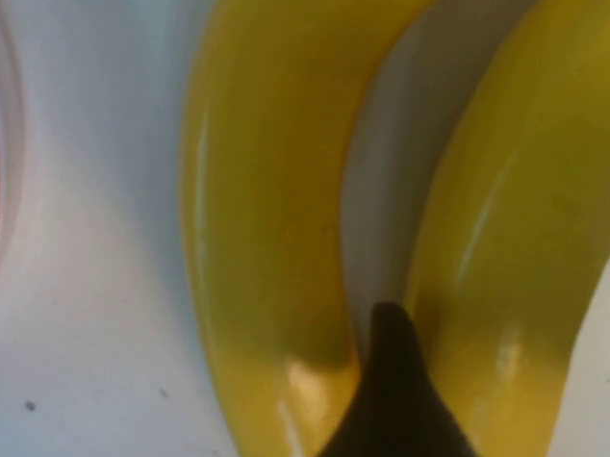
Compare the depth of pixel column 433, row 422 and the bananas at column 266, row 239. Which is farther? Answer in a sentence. Of pixel column 433, row 422 and the bananas at column 266, row 239, the camera is farther from the bananas at column 266, row 239.
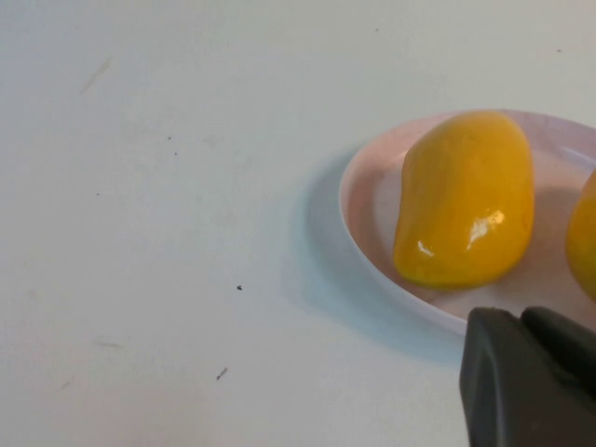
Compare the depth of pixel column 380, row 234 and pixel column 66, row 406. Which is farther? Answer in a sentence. Of pixel column 380, row 234 and pixel column 66, row 406, the camera is farther from pixel column 380, row 234.
